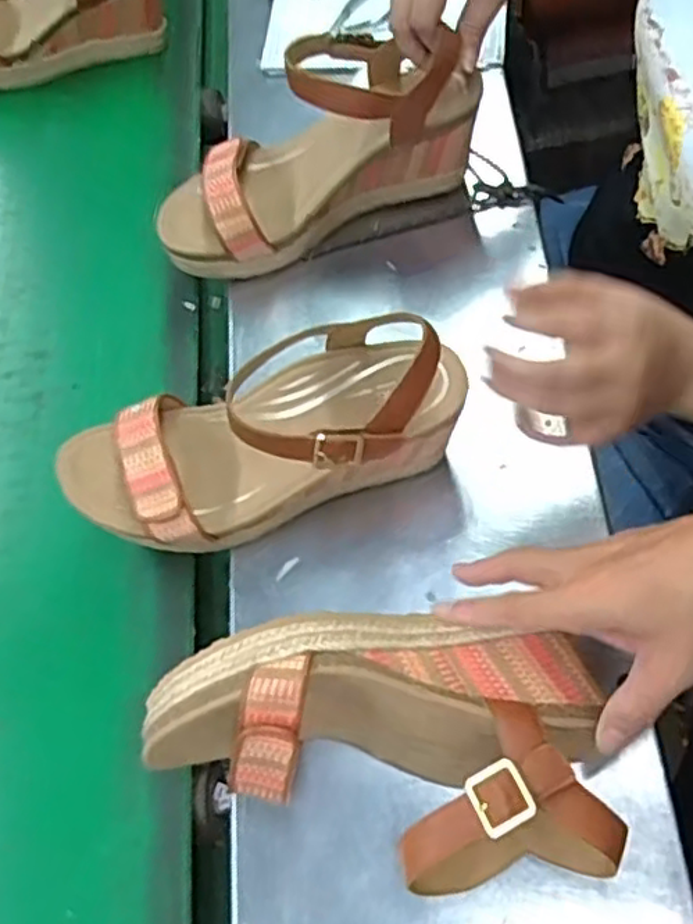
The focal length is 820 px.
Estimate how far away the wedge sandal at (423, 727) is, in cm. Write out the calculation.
Edges: (143, 748), (594, 748)
Actual size ≈ 23.9 cm
Size in pixels = 594 - 143 = 451 px
Distance from the camera = focal length * actual size / size in pixels = 820 * 23.9 / 451 = 43.5 cm
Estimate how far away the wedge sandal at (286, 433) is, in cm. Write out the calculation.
Edges: (79, 511), (461, 360)
Actual size ≈ 25.4 cm
Size in pixels = sqrt((461 - 79)^2 + (511 - 360)^2) = 411 px
Distance from the camera = focal length * actual size / size in pixels = 820 * 25.4 / 411 = 50.7 cm
